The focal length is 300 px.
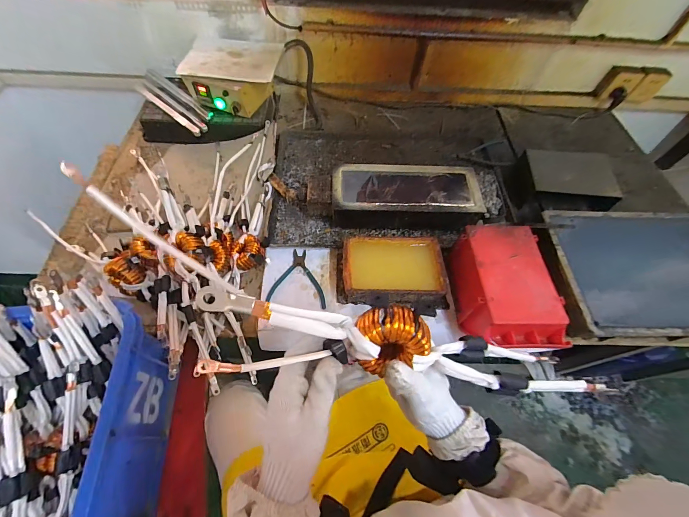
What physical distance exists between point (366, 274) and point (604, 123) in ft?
3.385

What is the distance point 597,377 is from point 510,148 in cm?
127.2

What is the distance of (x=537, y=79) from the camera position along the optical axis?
1025 millimetres

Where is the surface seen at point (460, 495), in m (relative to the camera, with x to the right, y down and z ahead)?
(0.099, 0.202, 0.259)

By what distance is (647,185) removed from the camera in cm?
88.5

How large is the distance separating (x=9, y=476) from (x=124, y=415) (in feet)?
0.494

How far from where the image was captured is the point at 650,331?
591mm

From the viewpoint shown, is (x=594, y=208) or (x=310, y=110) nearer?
(x=594, y=208)

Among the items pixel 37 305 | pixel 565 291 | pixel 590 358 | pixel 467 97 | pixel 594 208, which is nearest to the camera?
pixel 37 305

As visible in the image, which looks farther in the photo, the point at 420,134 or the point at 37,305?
the point at 420,134

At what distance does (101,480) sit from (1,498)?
0.157 m

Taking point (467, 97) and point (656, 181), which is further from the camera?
point (467, 97)

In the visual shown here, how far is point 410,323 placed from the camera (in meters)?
0.288

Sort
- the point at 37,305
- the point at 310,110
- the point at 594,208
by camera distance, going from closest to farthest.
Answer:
the point at 37,305 → the point at 594,208 → the point at 310,110

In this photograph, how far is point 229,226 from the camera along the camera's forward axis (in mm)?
722

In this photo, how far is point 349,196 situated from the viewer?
26.85 inches

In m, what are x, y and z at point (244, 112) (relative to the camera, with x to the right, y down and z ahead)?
(-0.280, -0.408, 0.850)

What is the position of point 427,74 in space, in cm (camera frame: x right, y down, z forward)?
(27.3, -60.5, 100.0)

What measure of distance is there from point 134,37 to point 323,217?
2.835 feet

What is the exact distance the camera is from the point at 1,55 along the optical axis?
978mm

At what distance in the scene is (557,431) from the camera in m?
1.294

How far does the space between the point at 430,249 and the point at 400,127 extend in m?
0.510

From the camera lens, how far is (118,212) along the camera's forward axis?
294mm
